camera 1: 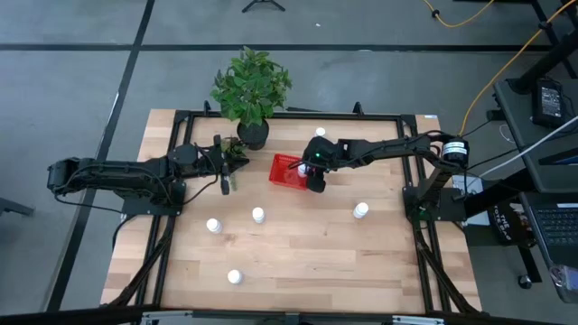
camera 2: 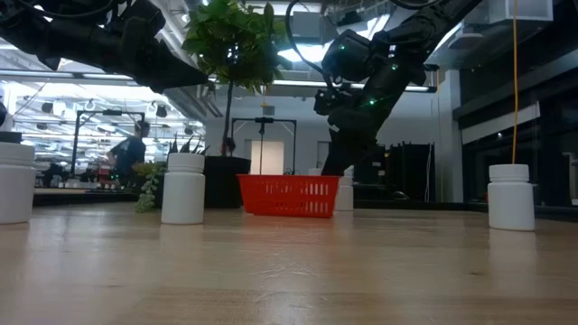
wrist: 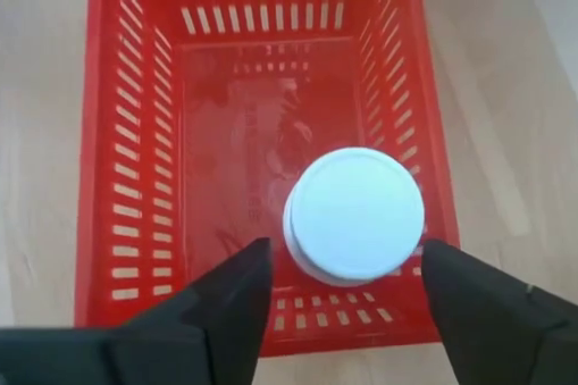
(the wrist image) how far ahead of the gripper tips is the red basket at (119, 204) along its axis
About 18 millimetres
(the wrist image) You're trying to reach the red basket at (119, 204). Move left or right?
Left
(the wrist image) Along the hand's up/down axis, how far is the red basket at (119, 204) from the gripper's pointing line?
Up by 13 millimetres
